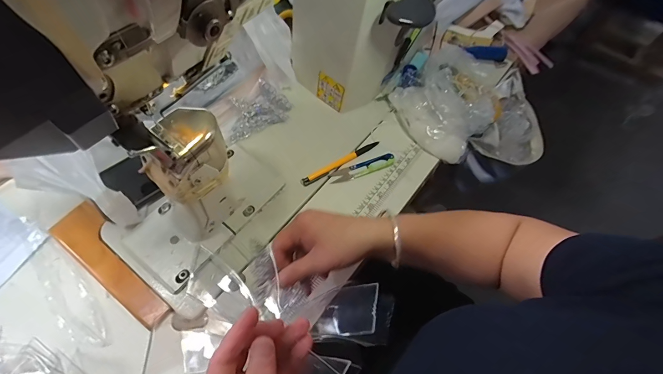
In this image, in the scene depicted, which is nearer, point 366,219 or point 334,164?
point 366,219

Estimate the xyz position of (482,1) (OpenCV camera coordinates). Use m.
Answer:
(0.321, -0.393, 0.706)

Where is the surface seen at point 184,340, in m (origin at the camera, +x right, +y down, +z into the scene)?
(-0.166, 0.172, 0.375)

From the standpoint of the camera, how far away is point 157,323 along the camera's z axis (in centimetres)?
39.3

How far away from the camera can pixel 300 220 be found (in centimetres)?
34.7

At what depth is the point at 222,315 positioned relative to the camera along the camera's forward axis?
39.4 cm

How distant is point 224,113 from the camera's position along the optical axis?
52.8cm

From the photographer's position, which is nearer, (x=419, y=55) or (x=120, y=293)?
(x=120, y=293)

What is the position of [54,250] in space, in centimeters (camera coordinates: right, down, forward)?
(-36.4, 8.3, 43.7)

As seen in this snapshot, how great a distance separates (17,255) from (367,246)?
0.46 m

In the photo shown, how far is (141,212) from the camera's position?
1.445 ft

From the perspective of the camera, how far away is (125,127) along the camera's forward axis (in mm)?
249

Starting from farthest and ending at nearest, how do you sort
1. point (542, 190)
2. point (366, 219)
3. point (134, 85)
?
point (542, 190), point (366, 219), point (134, 85)

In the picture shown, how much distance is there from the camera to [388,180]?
498 mm

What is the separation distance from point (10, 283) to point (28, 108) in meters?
0.41

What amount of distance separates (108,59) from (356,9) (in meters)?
0.30

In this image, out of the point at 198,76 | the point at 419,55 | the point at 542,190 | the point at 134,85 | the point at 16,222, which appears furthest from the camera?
the point at 542,190

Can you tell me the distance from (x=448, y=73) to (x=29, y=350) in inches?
24.24

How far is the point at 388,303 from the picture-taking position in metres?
0.42

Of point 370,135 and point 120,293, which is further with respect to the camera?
point 370,135

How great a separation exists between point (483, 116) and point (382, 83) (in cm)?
17.1

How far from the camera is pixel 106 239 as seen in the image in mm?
425

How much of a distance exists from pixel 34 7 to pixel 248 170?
35.8 centimetres
